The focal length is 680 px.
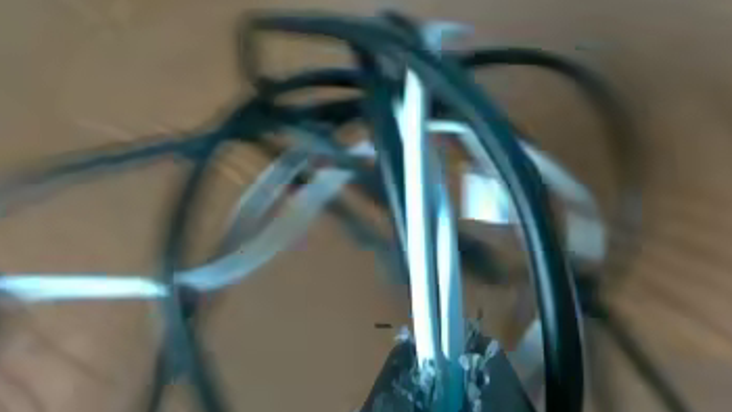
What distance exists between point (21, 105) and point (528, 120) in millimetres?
711

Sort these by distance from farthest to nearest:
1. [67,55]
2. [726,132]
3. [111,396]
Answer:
[67,55] → [111,396] → [726,132]

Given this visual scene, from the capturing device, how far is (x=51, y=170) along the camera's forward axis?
0.82 metres

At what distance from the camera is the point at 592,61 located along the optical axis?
1.348 ft

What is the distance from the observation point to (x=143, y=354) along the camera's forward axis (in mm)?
556

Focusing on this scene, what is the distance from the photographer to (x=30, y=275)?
2.389 ft

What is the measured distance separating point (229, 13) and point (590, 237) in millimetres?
515

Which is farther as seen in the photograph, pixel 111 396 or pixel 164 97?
pixel 164 97

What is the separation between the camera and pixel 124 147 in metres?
0.74

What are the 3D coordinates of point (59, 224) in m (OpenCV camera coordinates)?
(-0.316, 0.018, 0.743)

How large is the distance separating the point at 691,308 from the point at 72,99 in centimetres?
79.9

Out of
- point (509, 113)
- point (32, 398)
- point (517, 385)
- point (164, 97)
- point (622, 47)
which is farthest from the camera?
point (164, 97)

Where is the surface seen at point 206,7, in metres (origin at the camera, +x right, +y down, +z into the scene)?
(-0.181, -0.228, 0.781)

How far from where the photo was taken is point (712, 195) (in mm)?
329

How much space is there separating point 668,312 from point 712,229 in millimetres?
47

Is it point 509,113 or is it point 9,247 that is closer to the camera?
point 509,113

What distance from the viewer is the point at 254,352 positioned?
1.580ft

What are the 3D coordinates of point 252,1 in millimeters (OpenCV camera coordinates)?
(-119, -218, 720)

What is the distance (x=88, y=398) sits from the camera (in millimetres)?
574

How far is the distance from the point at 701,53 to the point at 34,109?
81.3cm

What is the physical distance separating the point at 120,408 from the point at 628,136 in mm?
420

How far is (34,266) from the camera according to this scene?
73.3 centimetres

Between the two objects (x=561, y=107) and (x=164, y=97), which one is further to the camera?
(x=164, y=97)
